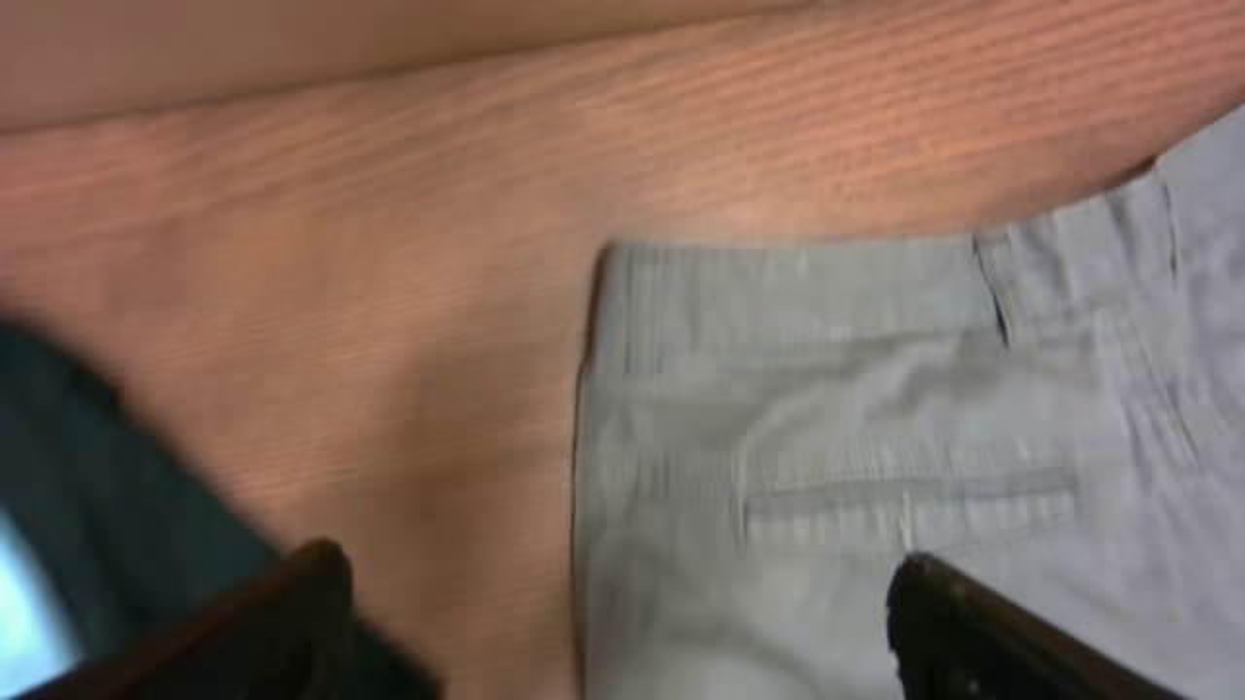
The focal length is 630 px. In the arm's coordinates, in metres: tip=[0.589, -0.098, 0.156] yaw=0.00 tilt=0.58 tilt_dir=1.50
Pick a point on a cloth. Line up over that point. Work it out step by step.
Cloth: pixel (958, 397)
Where the gripper would land: (603, 486)
Offset right in the image ≈ 0.146 m
Offset up in the image ≈ 0.036 m
Image right, in the arm's axes = (cos(yaw), sin(yaw)) = (cos(0.00), sin(0.00)) = (1.000, 0.000)
Image up, in the arm's axes = (-sin(yaw), cos(yaw)) = (0.000, 1.000)
Move = offset right × image right + offset up × image up = 0.146 × (1.000, 0.000) + 0.036 × (0.000, 1.000) = (0.146, 0.036) m
New position = tip + move = (0.589, -0.098) + (0.146, 0.036) = (0.735, -0.062) m
Distance to move = √(0.146² + 0.036²) = 0.150 m
Lined up before moving (within 0.02 m)? 0.150 ≥ 0.02, so no
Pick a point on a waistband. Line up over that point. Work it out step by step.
Waistband: pixel (693, 302)
Where the gripper would land: (603, 486)
Offset right in the image ≈ 0.036 m
Offset up in the image ≈ 0.074 m
Image right, in the arm's axes = (cos(yaw), sin(yaw)) = (cos(0.00), sin(0.00)) = (1.000, 0.000)
Image up, in the arm's axes = (-sin(yaw), cos(yaw)) = (0.000, 1.000)
Move = offset right × image right + offset up × image up = 0.036 × (1.000, 0.000) + 0.074 × (0.000, 1.000) = (0.036, 0.074) m
New position = tip + move = (0.589, -0.098) + (0.036, 0.074) = (0.625, -0.024) m
Distance to move = √(0.036² + 0.074²) = 0.082 m
Lined up before moving (within 0.02 m)? 0.082 ≥ 0.02, so no
